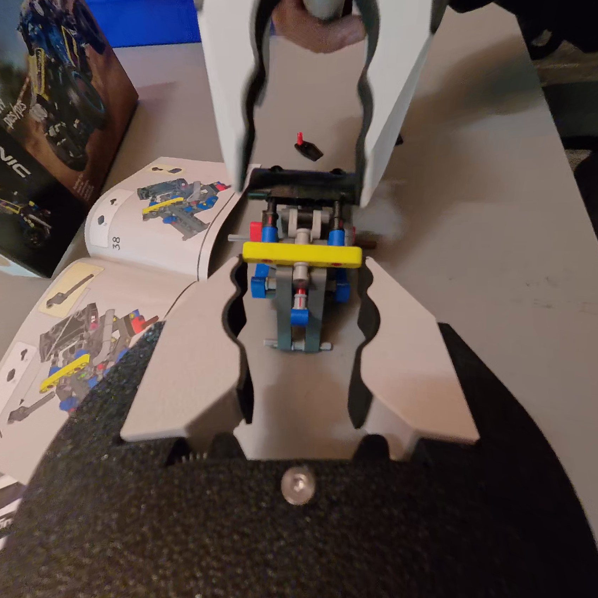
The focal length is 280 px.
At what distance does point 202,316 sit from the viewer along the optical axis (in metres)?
0.095

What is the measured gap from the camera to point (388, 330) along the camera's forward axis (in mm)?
89

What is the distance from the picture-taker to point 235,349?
0.272ft

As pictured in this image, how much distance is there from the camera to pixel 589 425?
13.7 centimetres

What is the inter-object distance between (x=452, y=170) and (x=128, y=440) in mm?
264

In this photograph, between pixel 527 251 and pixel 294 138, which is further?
pixel 294 138

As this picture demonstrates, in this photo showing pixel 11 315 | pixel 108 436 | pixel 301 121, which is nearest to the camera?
pixel 108 436

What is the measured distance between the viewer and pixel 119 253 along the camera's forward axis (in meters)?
0.211

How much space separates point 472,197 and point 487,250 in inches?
1.94

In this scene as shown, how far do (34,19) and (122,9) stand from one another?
253 millimetres

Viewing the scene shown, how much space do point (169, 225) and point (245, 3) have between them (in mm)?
140

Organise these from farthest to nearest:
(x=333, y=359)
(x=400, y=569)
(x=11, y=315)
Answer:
1. (x=11, y=315)
2. (x=333, y=359)
3. (x=400, y=569)

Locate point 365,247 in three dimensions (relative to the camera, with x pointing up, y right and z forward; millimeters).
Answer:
(37, 47, 199)

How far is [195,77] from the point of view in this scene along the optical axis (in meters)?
0.349

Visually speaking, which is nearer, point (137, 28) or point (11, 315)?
point (11, 315)

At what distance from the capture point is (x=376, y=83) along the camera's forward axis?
10.6 centimetres

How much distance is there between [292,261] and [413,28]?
3.83 inches

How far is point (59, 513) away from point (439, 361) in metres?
0.088

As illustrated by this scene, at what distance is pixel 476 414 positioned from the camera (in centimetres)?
6.7

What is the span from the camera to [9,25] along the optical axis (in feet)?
0.620

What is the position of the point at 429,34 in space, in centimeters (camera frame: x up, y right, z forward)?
(9.8, 4.8, 10.1)

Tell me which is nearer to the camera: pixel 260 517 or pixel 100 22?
pixel 260 517

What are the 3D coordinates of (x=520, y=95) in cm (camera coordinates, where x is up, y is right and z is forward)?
(19.0, 20.6, 25.7)
